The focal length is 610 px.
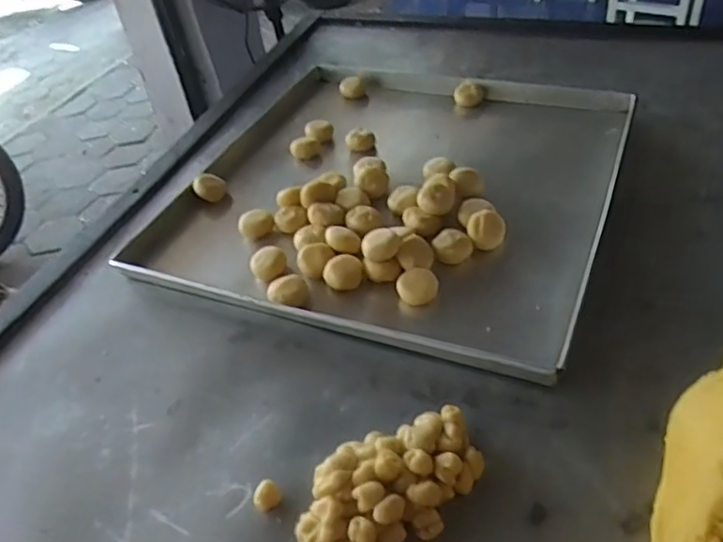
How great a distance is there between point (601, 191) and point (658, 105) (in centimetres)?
26.9

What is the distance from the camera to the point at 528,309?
59.0cm

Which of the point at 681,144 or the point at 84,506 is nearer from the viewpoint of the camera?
the point at 84,506

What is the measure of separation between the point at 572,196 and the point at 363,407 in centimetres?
35.5

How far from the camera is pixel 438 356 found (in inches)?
22.42

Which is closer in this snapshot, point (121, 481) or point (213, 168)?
point (121, 481)

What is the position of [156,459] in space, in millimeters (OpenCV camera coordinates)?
(-177, 163, 528)

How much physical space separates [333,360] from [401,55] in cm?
65.9

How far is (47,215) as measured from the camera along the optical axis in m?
2.160

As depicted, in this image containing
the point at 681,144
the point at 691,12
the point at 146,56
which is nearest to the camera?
the point at 681,144

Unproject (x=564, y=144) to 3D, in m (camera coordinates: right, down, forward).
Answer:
(0.265, -0.165, 0.781)

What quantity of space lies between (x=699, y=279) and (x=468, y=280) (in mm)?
227

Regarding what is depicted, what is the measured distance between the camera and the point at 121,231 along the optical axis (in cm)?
77.1

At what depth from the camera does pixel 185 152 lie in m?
0.883

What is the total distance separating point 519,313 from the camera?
23.14 inches

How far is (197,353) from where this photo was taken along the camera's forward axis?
60.9 cm

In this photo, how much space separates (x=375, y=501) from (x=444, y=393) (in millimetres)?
131

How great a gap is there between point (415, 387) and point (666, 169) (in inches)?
16.12

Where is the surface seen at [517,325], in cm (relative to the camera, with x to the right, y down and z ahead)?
(14.9, 5.2, 57.3)

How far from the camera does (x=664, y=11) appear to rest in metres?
2.334

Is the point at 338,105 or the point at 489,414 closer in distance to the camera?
the point at 489,414

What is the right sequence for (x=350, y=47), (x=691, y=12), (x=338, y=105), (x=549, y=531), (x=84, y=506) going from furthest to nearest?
(x=691, y=12) > (x=350, y=47) > (x=338, y=105) > (x=84, y=506) > (x=549, y=531)

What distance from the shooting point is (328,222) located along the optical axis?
69.2cm
